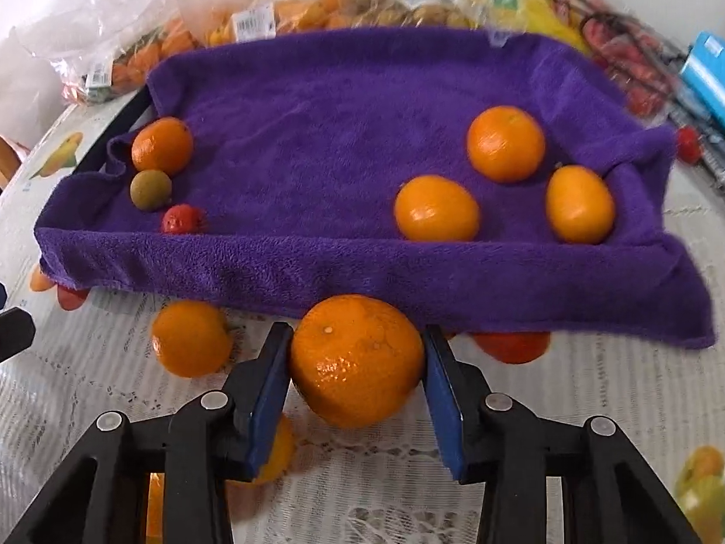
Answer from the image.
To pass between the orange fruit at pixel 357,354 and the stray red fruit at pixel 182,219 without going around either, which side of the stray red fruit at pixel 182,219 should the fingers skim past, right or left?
right

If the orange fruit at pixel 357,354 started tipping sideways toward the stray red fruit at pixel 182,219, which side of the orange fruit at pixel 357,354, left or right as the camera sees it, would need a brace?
left

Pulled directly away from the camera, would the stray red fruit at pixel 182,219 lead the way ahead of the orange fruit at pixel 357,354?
yes

